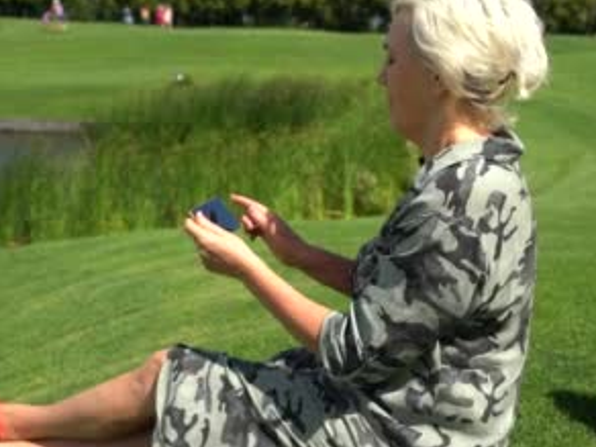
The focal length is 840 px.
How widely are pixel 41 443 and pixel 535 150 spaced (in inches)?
484

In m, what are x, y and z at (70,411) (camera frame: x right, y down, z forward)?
(-0.67, 0.56, 2.69)

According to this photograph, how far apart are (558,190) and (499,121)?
335 inches

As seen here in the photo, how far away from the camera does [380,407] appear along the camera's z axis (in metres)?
2.19

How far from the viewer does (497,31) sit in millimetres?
1985

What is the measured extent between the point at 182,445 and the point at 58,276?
4465 millimetres

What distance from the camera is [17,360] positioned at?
512cm

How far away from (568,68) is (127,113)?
18612mm

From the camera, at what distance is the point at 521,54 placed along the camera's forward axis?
201cm

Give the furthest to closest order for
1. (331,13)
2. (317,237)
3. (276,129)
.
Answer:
1. (331,13)
2. (276,129)
3. (317,237)

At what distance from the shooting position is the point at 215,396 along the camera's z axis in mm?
2382

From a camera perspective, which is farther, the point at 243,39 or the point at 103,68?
the point at 243,39

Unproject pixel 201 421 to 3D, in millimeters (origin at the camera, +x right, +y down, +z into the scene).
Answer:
(-255, 533, 2375)

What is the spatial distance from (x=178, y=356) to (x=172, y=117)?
11415 mm

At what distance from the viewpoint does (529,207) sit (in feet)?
6.75

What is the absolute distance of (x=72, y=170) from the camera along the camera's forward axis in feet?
31.2

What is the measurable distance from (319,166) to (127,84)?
1574 cm

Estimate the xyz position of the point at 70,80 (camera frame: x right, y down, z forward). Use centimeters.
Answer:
(-683, -438, 2672)

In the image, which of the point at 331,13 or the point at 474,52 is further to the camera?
the point at 331,13

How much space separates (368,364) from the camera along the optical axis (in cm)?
205

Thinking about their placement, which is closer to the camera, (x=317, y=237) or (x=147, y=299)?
(x=147, y=299)

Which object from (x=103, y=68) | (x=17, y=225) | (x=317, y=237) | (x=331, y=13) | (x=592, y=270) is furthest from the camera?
(x=331, y=13)

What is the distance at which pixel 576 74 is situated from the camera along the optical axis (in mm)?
26626
